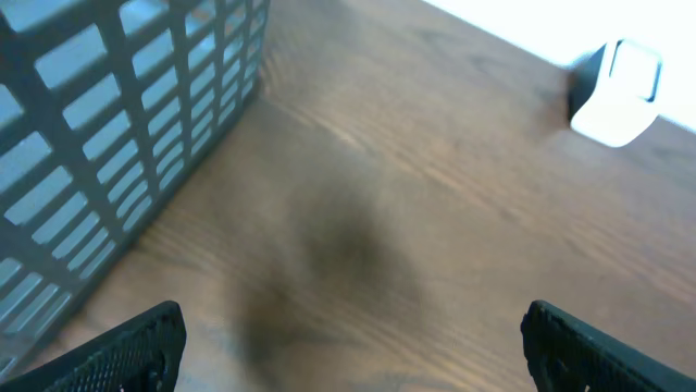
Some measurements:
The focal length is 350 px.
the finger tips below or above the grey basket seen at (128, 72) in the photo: below
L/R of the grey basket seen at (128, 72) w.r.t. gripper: left
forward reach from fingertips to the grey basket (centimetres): 9.2
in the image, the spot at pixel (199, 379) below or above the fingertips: below
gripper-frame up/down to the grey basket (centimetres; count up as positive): +5.4
